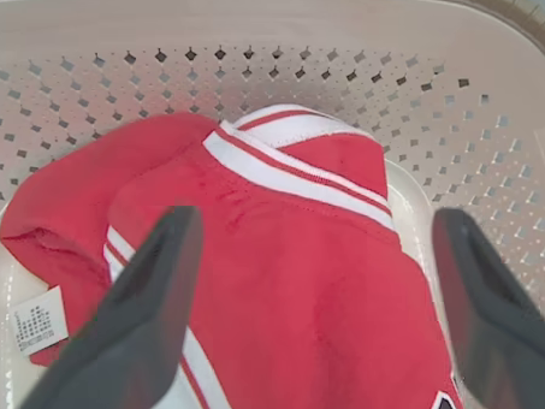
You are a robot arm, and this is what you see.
How much distance separates the camera from the jersey at [317, 330]?
Options: 3.9 in | 7.6 in | 15.0 in
7.6 in

Please compute the straight-line distance between the jersey at [317, 330] and the point at [444, 13].
Options: 17.0 in | 30.6 in | 9.5 in | 5.3 in
5.3 in

What's the depth to the point at [265, 132]?
Options: 9.0 in | 42.9 in | 19.6 in
9.0 in

Roughly how far is the point at [332, 159] from the point at [531, 207] in the actual scene?
Options: 5.8 in | 3.3 in
3.3 in

I want to know how far the point at [72, 199] is from the point at [128, 16].
Options: 3.0 in | 6.4 in
3.0 in

i need the depth for the point at [438, 117]
Options: 10.7 in | 5.4 in | 21.1 in | 2.7 in
10.7 in

Say the depth of the point at [531, 207].
Options: 6.1 in | 9.1 in
9.1 in

quick q: the point at [128, 16] under 4 in from the cam?
Options: No | Yes
No

